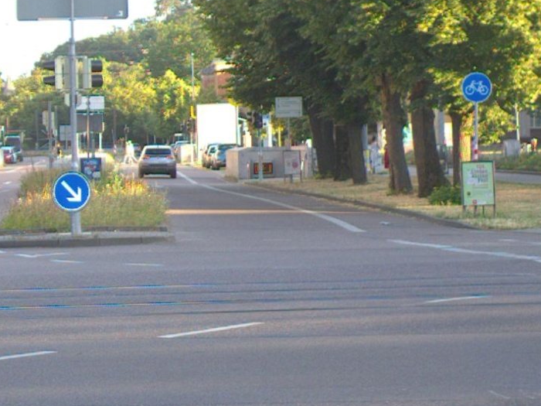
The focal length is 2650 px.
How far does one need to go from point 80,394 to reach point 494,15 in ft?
151

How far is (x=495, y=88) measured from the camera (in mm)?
53447

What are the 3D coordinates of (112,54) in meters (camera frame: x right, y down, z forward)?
(-2.82, -2.63, 47.27)

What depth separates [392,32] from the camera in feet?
201

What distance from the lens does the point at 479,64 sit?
61.5m

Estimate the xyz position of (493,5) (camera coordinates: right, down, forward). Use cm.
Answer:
(517, -454, 6179)

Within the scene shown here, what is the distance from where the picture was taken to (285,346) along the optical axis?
2014 centimetres

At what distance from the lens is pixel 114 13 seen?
47.2 metres

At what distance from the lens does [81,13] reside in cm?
4718

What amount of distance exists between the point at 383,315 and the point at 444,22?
119ft

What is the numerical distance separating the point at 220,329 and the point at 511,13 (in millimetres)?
39405

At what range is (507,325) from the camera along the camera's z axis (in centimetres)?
2177

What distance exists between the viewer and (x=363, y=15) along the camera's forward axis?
2968 inches

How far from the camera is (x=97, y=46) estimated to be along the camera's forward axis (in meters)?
47.2

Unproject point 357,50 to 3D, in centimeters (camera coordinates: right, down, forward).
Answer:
(250, -434, 7640)
